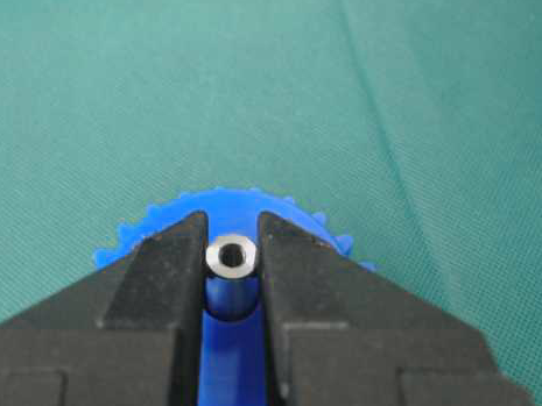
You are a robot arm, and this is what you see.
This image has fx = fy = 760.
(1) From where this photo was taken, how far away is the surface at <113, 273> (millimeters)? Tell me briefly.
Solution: 114 millimeters.
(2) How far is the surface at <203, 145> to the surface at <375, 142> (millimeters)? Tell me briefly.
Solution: Looks like 58 millimeters.
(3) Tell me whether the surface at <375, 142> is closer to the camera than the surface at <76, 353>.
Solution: no
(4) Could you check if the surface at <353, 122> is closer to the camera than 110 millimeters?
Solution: no
